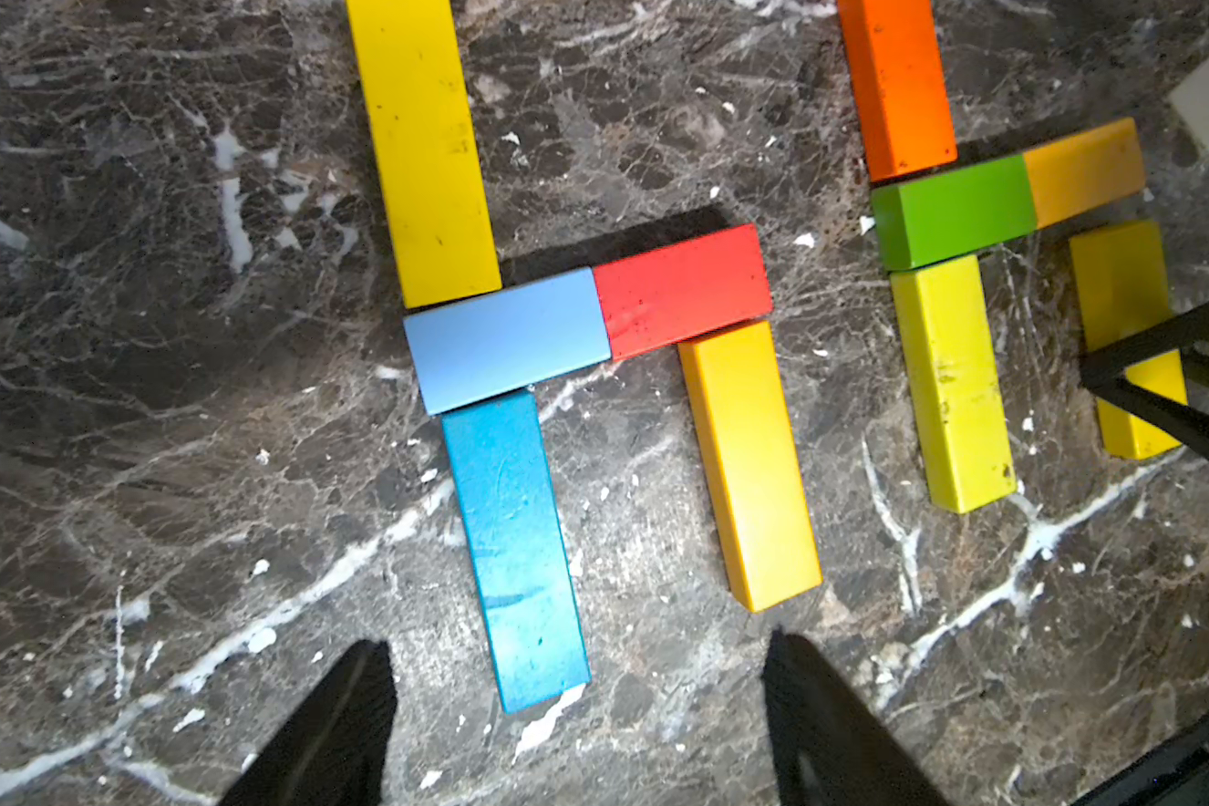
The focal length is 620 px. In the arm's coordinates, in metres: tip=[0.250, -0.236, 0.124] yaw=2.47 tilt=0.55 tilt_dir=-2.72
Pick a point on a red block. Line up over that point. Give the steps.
Red block: at (690, 287)
Going straight down, the gripper lands at: (485, 497)
Gap right in the image ≈ 0.067 m
Gap up in the image ≈ 0.060 m
Image right, in the arm's axes = (cos(yaw), sin(yaw)) = (cos(2.47), sin(2.47)) = (-0.783, 0.622)
Image up, in the arm's axes = (-sin(yaw), cos(yaw)) = (-0.622, -0.783)
Move = gap right × image right + gap up × image up = 0.067 × (-0.783, 0.622) + 0.060 × (-0.622, -0.783) = (-0.090, -0.005) m
Target = tip + move = (0.250, -0.236) + (-0.090, -0.005) = (0.160, -0.241) m
Length of the move = √((-0.090)² + (-0.005)²) = 0.090 m
Lined up to begin with (within 0.02 m)? 0.090 ≥ 0.02, so no
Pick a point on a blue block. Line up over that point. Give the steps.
Blue block: at (496, 450)
Going straight down, the gripper lands at: (485, 497)
Gap right in the image ≈ 0.004 m
Gap up in the image ≈ 0.013 m
Image right, in the arm's axes = (cos(yaw), sin(yaw)) = (cos(2.47), sin(2.47)) = (-0.783, 0.622)
Image up, in the arm's axes = (-sin(yaw), cos(yaw)) = (-0.622, -0.783)
Move = gap right × image right + gap up × image up = 0.004 × (-0.783, 0.622) + 0.013 × (-0.622, -0.783) = (-0.011, -0.008) m
Target = tip + move = (0.250, -0.236) + (-0.011, -0.008) = (0.239, -0.244) m
Length of the move = √((-0.011)² + (-0.008)²) = 0.014 m
Lined up to begin with (within 0.02 m)? 0.014 < 0.02, so yes
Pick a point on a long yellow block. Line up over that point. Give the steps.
Long yellow block: at (739, 416)
Going straight down, the gripper lands at: (485, 497)
Gap right in the image ≈ 0.086 m
Gap up in the image ≈ 0.020 m
Image right, in the arm's axes = (cos(yaw), sin(yaw)) = (cos(2.47), sin(2.47)) = (-0.783, 0.622)
Image up, in the arm's axes = (-sin(yaw), cos(yaw)) = (-0.622, -0.783)
Move = gap right × image right + gap up × image up = 0.086 × (-0.783, 0.622) + 0.020 × (-0.622, -0.783) = (-0.080, 0.038) m
Target = tip + move = (0.250, -0.236) + (-0.080, 0.038) = (0.170, -0.198) m
Length of the move = √((-0.080)² + 0.038²) = 0.089 m
Lined up to begin with (within 0.02 m)? 0.089 ≥ 0.02, so no
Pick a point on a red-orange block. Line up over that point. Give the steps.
Red-orange block: at (885, 21)
Going straight down, the gripper lands at: (485, 497)
Gap right in the image ≈ 0.144 m
Gap up in the image ≈ 0.152 m
Image right, in the arm's axes = (cos(yaw), sin(yaw)) = (cos(2.47), sin(2.47)) = (-0.783, 0.622)
Image up, in the arm's axes = (-sin(yaw), cos(yaw)) = (-0.622, -0.783)
Move = gap right × image right + gap up × image up = 0.144 × (-0.783, 0.622) + 0.152 × (-0.622, -0.783) = (-0.207, -0.029) m
Target = tip + move = (0.250, -0.236) + (-0.207, -0.029) = (0.043, -0.265) m
Length of the move = √((-0.207)² + (-0.029)²) = 0.209 m
Lined up to begin with (within 0.02 m)? 0.209 ≥ 0.02, so no
